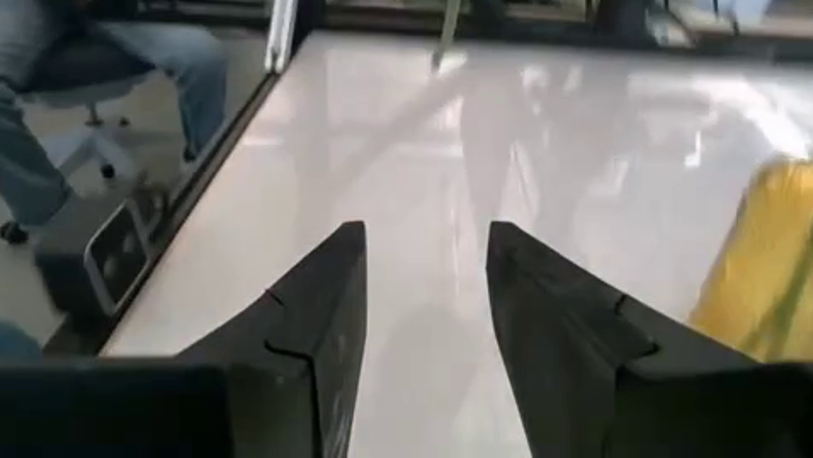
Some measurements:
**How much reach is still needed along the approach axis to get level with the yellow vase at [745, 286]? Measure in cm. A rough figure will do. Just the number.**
11

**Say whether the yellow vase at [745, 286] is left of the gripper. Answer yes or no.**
No.

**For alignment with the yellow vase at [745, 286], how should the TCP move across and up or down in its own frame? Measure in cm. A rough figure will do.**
15 right, then 8 down

